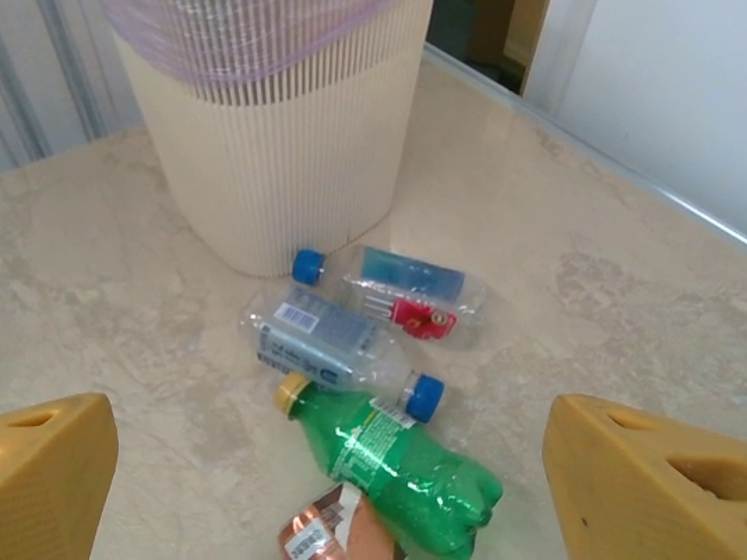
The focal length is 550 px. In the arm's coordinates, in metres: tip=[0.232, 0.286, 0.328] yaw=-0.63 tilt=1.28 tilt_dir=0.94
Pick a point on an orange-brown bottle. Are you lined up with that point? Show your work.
Orange-brown bottle: pixel (338, 536)
Going straight down, the gripper lands: below the image
Offset right in the image ~ 0.007 m
Offset up in the image ~ 0.056 m
Image right, in the arm's axes = (cos(yaw), sin(yaw)) = (cos(-0.63), sin(-0.63)) = (0.808, -0.589)
Image up, in the arm's axes = (-sin(yaw), cos(yaw)) = (0.589, 0.808)
Move = offset right * image right + offset up * image up = 0.007 * (0.808, -0.589) + 0.056 * (0.589, 0.808) = (0.039, 0.041) m
Target = tip + move = (0.232, 0.286) + (0.039, 0.041) = (0.271, 0.327) m
Distance to move = sqrt(0.039**2 + 0.041**2) = 0.057 m
Lined up (within 0.02 m)? 0.057 >= 0.02, so no
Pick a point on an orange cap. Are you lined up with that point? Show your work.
Orange cap: pixel (291, 393)
Going straight down, the gripper lands: below the image
Offset right in the image ~ -0.026 m
Offset up in the image ~ 0.153 m
Image right, in the arm's axes = (cos(yaw), sin(yaw)) = (cos(-0.63), sin(-0.63)) = (0.808, -0.589)
Image up, in the arm's axes = (-sin(yaw), cos(yaw)) = (0.589, 0.808)
Move = offset right * image right + offset up * image up = -0.026 * (0.808, -0.589) + 0.153 * (0.589, 0.808) = (0.069, 0.139) m
Target = tip + move = (0.232, 0.286) + (0.069, 0.139) = (0.301, 0.425) m
Distance to move = sqrt(0.069**2 + 0.139**2) = 0.155 m
Lined up (within 0.02 m)? 0.155 >= 0.02, so no
